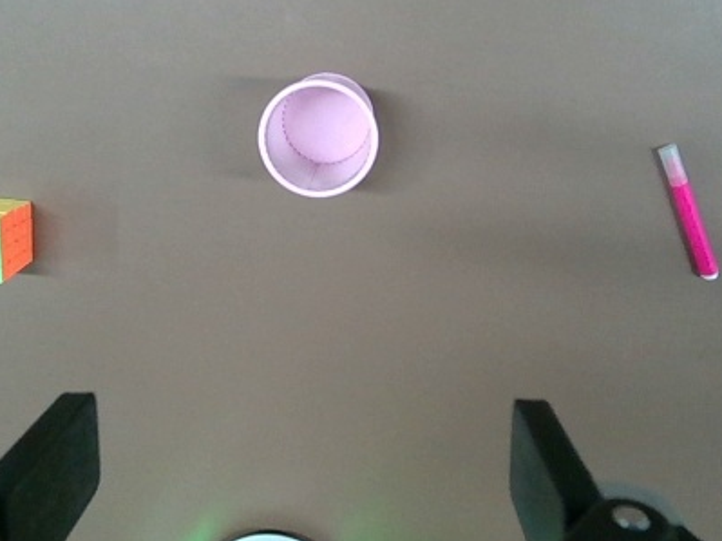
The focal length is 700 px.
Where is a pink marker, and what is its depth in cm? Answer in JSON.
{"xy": [688, 212], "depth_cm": 61.9}
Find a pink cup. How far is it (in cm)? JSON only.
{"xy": [319, 134], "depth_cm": 61.7}
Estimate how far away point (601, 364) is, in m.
0.664
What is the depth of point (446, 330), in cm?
66.2
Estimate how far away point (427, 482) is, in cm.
69.9
